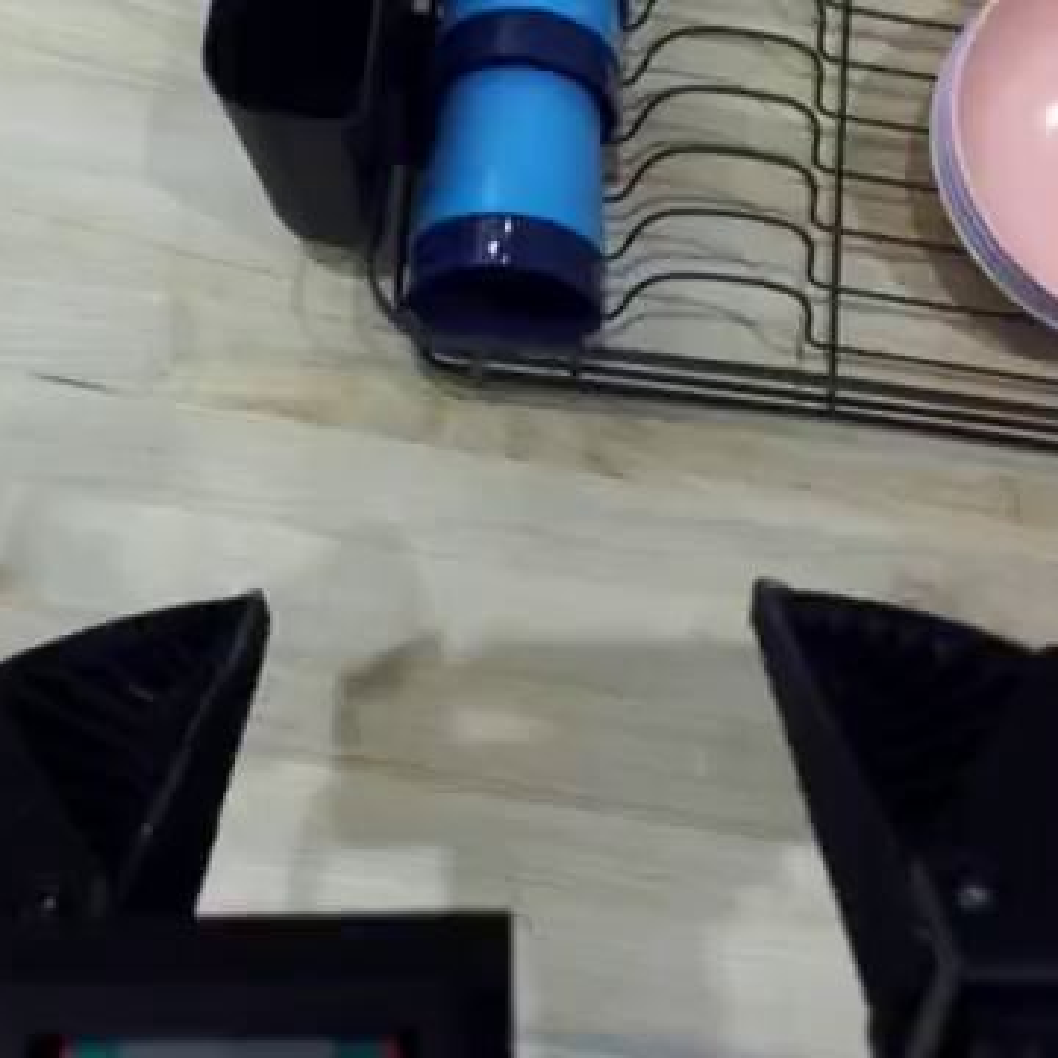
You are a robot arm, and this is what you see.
Between the blue cup @ (512,216) and the rack, the one that lies farther from the camera is the rack.
The blue cup @ (512,216) is approximately 2.6 in in width.
Physically, the blue cup @ (512,216) is about 3.9 in in length.
